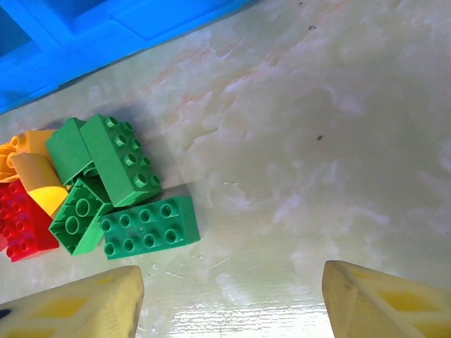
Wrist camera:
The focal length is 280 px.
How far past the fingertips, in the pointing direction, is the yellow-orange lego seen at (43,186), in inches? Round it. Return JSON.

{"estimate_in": 4}

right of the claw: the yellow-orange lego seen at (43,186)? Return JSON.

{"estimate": false}

